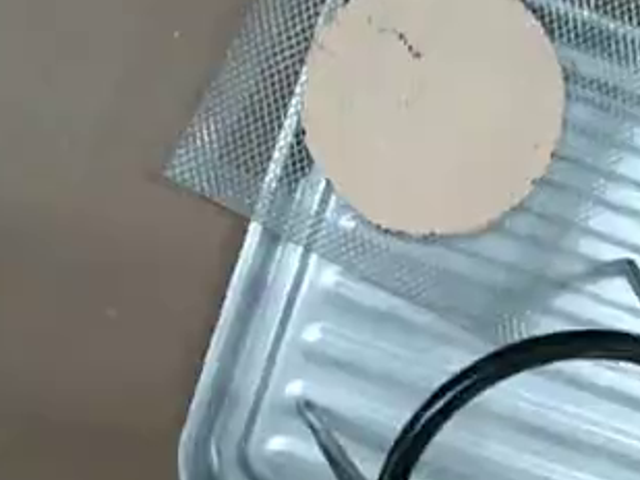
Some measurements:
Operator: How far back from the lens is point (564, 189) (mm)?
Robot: Relative to the camera, point (564, 189) sits at a depth of 262 mm.
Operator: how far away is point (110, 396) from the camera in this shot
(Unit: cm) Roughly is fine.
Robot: Measured from the camera, point (110, 396) is 28 cm away.
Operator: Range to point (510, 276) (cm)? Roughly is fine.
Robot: The range from the camera to point (510, 276) is 26 cm.
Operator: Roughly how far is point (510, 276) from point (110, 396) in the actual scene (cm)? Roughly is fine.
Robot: The vector from point (510, 276) to point (110, 396) has a length of 14 cm.
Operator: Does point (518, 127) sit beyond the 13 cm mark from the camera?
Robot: Yes.
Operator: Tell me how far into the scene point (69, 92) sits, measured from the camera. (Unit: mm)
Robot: Seen from the camera, point (69, 92) lies at a depth of 287 mm.
